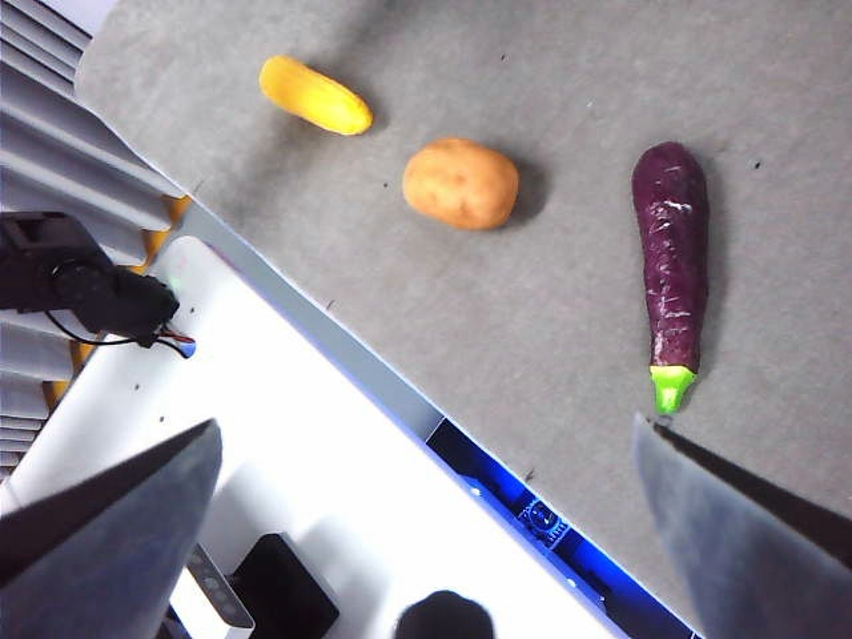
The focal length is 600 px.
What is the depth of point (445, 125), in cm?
50.0
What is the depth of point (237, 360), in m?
0.537
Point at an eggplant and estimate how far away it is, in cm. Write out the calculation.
Location: (672, 260)
Endpoints: (665, 143), (689, 387)
Apparent size = √((689 − 665)² + (387 − 143)²) = 245 px
Physical size ≈ 15.3 cm
Distance = focal length × physical size ÷ apparent size = 600 × 15.3 ÷ 245 = 37.5 cm
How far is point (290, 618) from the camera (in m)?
0.436
